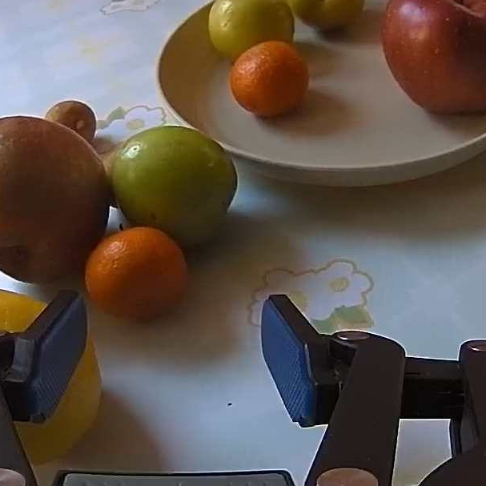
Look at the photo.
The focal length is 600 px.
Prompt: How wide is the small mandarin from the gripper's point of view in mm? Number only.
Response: 36

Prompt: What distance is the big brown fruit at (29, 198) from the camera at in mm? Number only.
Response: 208

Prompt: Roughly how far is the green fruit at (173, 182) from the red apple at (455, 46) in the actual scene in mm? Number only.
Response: 128

